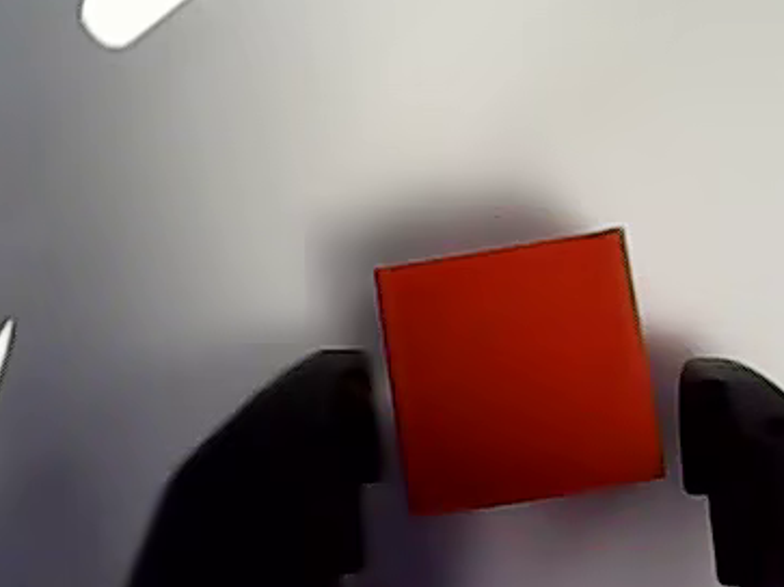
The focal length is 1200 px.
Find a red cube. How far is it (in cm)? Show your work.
Location: (521, 387)
Edges: (394, 395), (644, 353)
Span in pixels = √((644 − 394)² + (395 − 353)²) = 254 px
True span ≈ 2.1 cm
Depth = focal length × true span / span in pixels = 1200 × 2.1 / 254 = 9.9 cm
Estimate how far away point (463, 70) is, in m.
0.118
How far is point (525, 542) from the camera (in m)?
0.116
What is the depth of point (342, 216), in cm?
11.8
